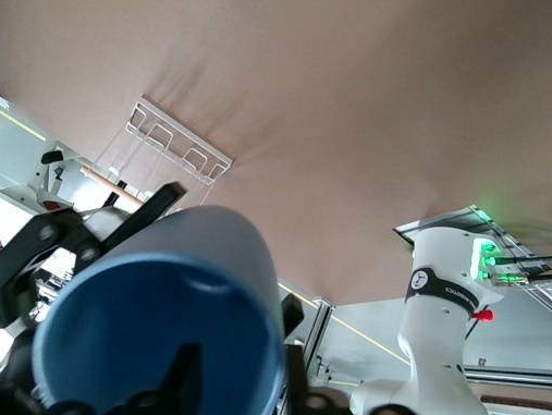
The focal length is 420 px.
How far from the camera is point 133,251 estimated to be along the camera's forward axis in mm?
142

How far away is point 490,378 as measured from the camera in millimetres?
1429

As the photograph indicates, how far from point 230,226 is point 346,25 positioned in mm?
436

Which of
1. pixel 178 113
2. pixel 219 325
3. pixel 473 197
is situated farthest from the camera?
pixel 178 113

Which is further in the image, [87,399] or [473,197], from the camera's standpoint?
[473,197]

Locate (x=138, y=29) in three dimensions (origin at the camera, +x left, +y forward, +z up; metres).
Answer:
(0.225, 0.692, 0.292)

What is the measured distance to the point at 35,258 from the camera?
24.9 centimetres

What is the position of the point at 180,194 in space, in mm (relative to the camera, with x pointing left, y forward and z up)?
(59, 261, 8)

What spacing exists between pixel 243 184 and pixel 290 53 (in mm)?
416

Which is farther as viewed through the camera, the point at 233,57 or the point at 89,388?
the point at 233,57

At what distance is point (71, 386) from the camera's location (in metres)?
0.16

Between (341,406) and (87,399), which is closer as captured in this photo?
(341,406)

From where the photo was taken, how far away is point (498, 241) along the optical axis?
0.77 m

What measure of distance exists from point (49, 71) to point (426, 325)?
0.91 metres

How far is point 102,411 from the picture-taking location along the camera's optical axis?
0.16m

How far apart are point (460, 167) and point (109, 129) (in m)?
0.78

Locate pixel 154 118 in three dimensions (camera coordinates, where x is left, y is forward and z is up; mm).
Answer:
(256, 884, 187)

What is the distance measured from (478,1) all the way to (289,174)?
19.05 inches

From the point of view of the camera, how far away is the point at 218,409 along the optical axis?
171mm

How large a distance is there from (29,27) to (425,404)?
948mm

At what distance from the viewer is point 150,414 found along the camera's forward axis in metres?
0.11

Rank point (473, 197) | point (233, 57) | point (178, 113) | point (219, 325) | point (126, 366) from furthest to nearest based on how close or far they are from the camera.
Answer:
1. point (178, 113)
2. point (473, 197)
3. point (233, 57)
4. point (219, 325)
5. point (126, 366)

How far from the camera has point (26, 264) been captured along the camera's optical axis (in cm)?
24.5
